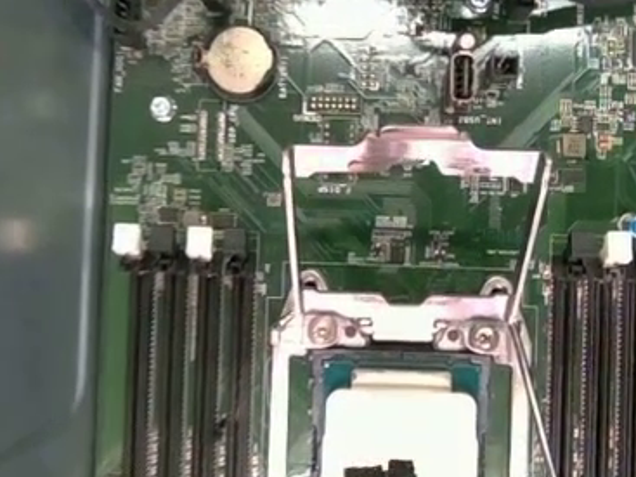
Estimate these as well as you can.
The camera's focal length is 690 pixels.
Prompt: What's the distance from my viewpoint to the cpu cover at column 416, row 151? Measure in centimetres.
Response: around 20.0 centimetres

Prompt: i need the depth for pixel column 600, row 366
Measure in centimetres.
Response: around 19.6 centimetres

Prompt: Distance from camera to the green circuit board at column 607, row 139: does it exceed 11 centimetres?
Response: yes

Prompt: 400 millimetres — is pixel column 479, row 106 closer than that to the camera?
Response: yes

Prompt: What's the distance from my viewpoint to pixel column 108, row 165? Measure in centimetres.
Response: around 21.1 centimetres

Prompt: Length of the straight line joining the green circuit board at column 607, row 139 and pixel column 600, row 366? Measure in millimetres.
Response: around 66 millimetres

